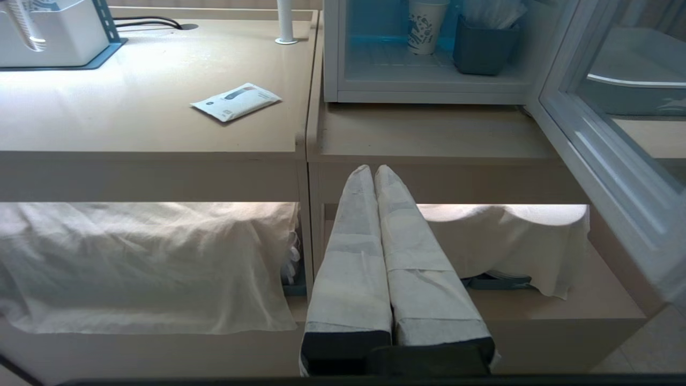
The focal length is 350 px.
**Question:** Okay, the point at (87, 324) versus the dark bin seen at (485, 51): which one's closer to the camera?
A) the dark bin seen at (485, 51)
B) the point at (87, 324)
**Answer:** A) the dark bin seen at (485, 51)

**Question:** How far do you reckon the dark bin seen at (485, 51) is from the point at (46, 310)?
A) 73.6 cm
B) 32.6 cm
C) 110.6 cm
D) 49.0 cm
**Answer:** C) 110.6 cm

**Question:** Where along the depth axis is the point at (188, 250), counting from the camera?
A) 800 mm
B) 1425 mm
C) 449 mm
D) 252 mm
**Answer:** A) 800 mm

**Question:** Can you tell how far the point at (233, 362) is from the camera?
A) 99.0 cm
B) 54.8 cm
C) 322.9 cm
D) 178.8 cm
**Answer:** A) 99.0 cm

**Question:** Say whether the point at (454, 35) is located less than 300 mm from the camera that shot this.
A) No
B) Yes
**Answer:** A) No

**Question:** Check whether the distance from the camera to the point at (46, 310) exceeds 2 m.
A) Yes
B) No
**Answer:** B) No

